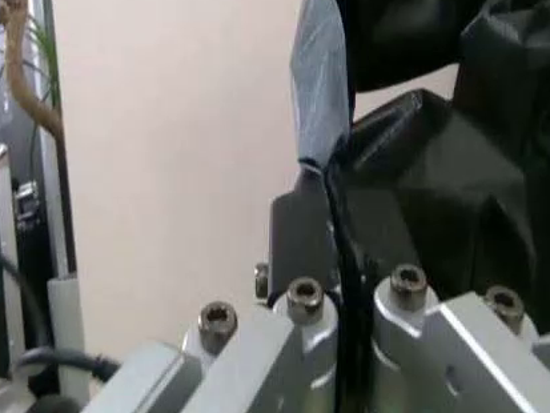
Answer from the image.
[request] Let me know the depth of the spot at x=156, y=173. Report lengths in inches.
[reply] approximately 21.7in
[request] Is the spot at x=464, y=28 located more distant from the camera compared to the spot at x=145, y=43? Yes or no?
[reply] no
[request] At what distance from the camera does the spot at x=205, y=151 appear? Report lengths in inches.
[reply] approximately 19.5in
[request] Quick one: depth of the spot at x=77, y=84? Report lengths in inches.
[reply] approximately 25.3in
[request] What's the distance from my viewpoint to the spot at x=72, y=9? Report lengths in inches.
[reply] approximately 25.1in
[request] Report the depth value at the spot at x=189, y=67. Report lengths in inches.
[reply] approximately 19.8in
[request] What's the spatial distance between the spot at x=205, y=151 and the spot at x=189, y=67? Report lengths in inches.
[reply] approximately 3.1in
